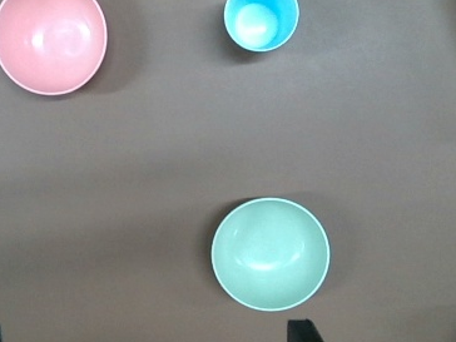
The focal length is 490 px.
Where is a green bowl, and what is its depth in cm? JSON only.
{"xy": [271, 252], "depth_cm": 60.6}
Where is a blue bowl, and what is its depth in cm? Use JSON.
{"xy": [263, 10], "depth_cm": 57.0}
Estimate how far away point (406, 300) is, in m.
0.60
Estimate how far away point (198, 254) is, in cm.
62.1
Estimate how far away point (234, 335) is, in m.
0.63
